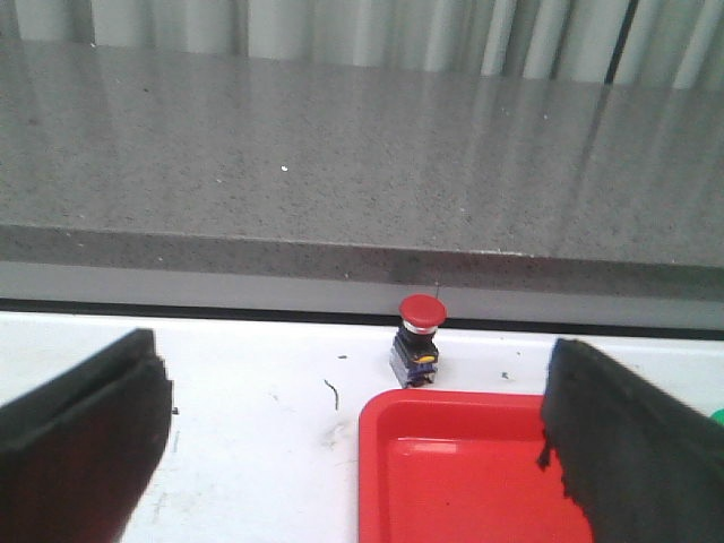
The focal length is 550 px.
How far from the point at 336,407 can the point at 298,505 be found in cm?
8.9

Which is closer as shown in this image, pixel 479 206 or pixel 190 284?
pixel 190 284

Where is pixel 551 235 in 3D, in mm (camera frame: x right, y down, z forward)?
(181, -10, 533)

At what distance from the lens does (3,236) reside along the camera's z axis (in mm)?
488

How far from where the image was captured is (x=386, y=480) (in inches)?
15.47

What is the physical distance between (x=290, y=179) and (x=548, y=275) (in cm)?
28.2

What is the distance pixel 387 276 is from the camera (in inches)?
20.20

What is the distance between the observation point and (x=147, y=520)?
36.4 centimetres

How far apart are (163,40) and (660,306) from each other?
3.105 feet

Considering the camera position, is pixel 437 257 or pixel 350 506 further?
pixel 437 257

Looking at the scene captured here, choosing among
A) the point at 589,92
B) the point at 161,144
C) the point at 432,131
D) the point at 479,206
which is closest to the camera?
the point at 479,206

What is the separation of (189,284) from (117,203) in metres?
0.104

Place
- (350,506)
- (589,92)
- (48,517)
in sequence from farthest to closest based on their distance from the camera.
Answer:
(589,92) → (350,506) → (48,517)

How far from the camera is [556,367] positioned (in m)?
0.099

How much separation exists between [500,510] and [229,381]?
23.4 cm

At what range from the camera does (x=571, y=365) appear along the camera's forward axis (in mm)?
93

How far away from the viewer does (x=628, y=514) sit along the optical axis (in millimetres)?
78

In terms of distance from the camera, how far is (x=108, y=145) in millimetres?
642

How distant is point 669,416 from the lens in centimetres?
7.3

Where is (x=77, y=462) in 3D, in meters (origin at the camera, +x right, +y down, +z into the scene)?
(-0.038, 0.028, 0.074)

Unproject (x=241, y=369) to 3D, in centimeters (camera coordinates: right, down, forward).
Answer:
(-10.5, 10.7, 48.3)

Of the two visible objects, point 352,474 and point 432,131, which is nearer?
point 352,474

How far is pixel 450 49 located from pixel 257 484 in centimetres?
89.6
